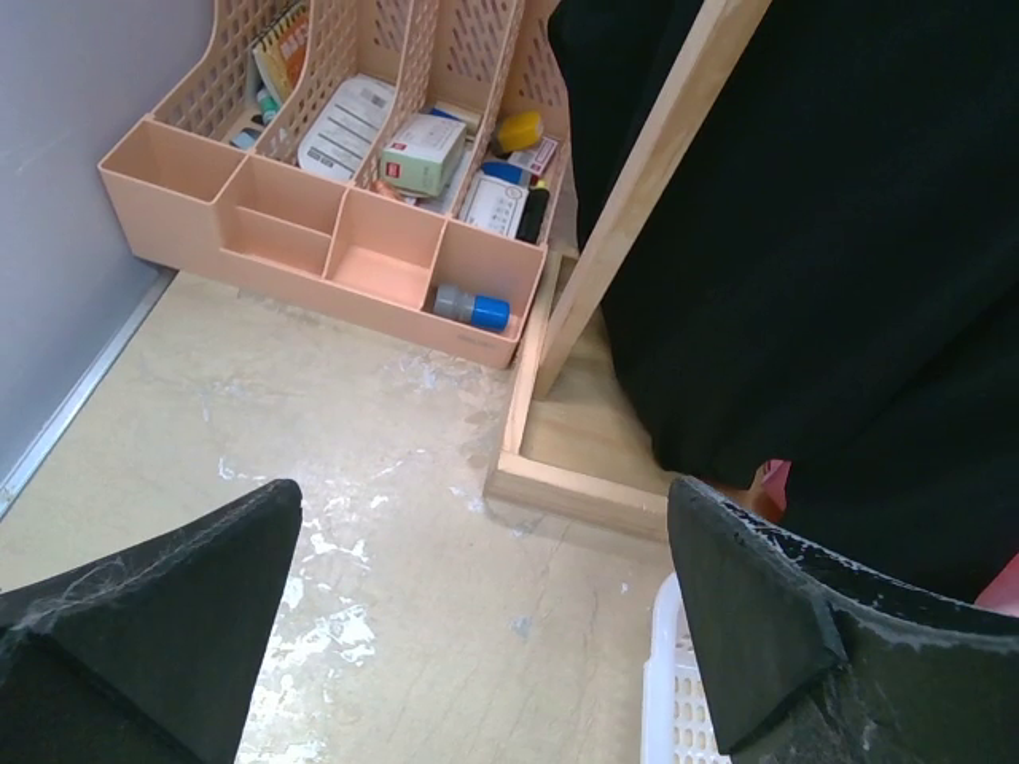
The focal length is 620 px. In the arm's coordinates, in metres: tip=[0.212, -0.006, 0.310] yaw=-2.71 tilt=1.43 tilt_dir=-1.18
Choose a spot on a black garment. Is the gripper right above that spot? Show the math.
Black garment: pixel (812, 301)
Where the gripper would land: (390, 682)
Gap right in the image: about 0.161 m
Gap up in the image: about 0.129 m
Image right, in the arm's axes = (cos(yaw), sin(yaw)) = (cos(-2.71), sin(-2.71)) = (-0.908, -0.418)
Image up, in the arm's axes = (-sin(yaw), cos(yaw)) = (0.418, -0.908)
Move = gap right * image right + gap up * image up = 0.161 * (-0.908, -0.418) + 0.129 * (0.418, -0.908) = (-0.092, -0.184) m
Target = tip + move = (0.212, -0.006) + (-0.092, -0.184) = (0.120, -0.190) m
Length of the move = sqrt((-0.092)^2 + (-0.184)^2) = 0.206 m
Lined up (within 0.02 m)? 0.206 >= 0.02, so no
